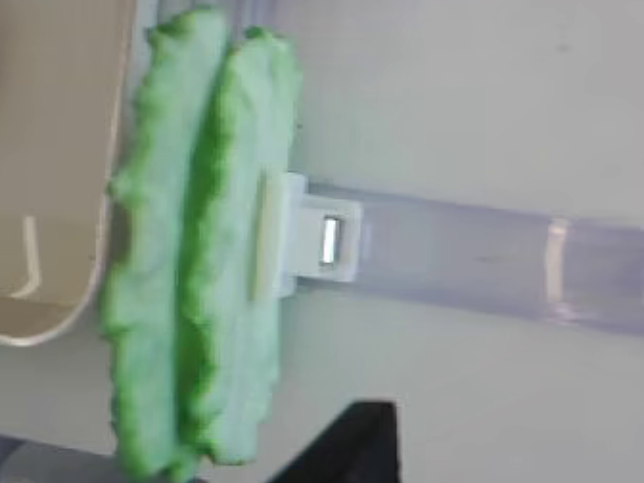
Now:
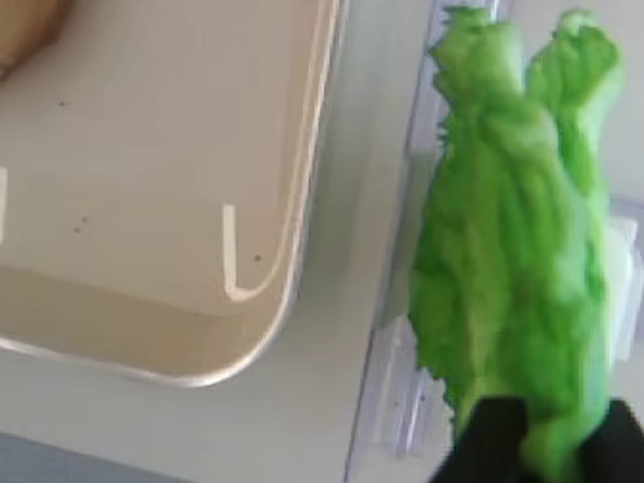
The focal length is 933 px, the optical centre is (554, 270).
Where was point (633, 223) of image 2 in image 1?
[355, 204]
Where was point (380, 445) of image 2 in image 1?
hidden
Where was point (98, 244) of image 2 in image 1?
out of view
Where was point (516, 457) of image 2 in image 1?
on the gripper
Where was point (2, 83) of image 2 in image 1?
out of view
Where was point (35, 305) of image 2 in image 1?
out of view
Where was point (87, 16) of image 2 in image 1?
out of view
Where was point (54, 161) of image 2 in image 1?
out of view
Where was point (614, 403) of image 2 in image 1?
on the gripper
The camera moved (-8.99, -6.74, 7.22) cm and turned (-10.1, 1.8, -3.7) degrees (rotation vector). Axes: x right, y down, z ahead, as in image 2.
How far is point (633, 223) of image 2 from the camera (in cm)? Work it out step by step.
Same point in image 1: (355, 204)
Lens distortion: small
Corrected for the turn = (355, 204) rotated by (10.1, -1.8, 3.7) degrees = (328, 19)
Shift in x = 328 − 633 = -305 px
Pixels from centre = 328 − 554 = -226 px
Depth = (focal length × move right − pixels from centre × move ahead) / shift = (933 × (-8.99) − (-226) × 7.22) / (-305) = (-8387.67 − (-1631.72)) / (-305) = -6755.95 / (-305) = 22.2 cm
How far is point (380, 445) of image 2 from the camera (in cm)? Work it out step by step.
Same point in image 1: hidden, so can't triangulate
Depth by eye ≈ 24.6 cm
